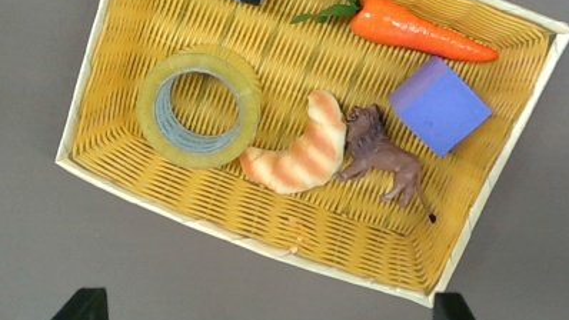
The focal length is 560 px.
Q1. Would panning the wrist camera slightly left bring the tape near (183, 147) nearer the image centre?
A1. yes

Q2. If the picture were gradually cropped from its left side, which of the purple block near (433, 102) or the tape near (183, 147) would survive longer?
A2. the purple block

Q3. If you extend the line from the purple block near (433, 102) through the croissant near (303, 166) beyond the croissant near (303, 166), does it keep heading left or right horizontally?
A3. left

